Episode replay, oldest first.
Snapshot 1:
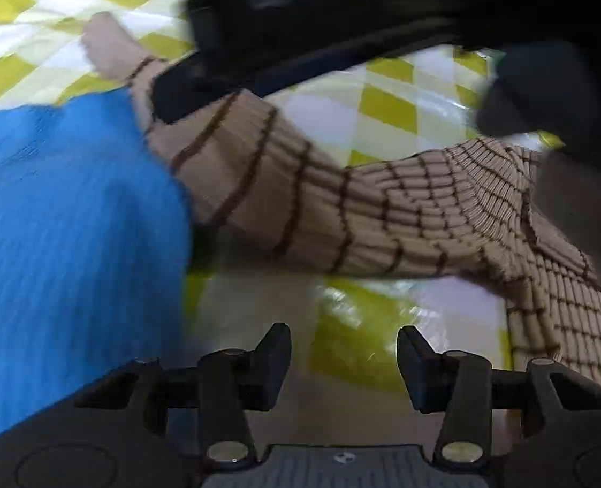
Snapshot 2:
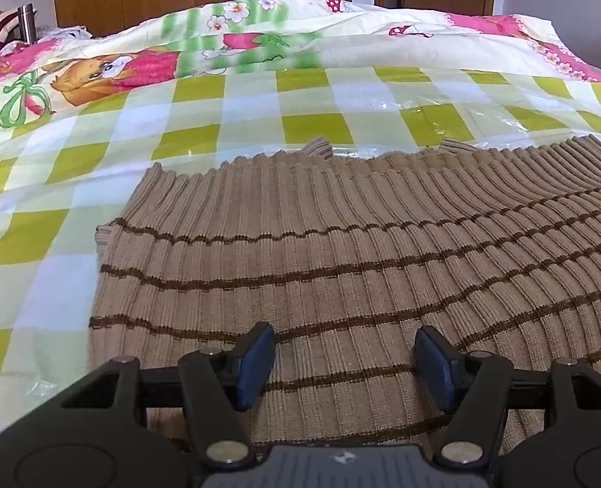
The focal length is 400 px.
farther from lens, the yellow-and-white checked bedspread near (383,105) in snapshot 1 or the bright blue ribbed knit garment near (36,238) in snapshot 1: yellow-and-white checked bedspread
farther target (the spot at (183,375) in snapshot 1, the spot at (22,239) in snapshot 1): spot at (22,239) in snapshot 1
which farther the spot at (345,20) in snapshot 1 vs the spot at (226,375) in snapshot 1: spot at (226,375) in snapshot 1
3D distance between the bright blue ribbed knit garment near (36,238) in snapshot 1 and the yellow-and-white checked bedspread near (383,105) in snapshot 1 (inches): 11.5
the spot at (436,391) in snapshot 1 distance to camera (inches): 3.8
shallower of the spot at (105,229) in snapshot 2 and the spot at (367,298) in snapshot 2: spot at (367,298) in snapshot 2
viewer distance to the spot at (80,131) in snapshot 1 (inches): 7.5
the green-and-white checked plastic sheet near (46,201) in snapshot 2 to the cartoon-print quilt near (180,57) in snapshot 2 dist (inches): 11.1
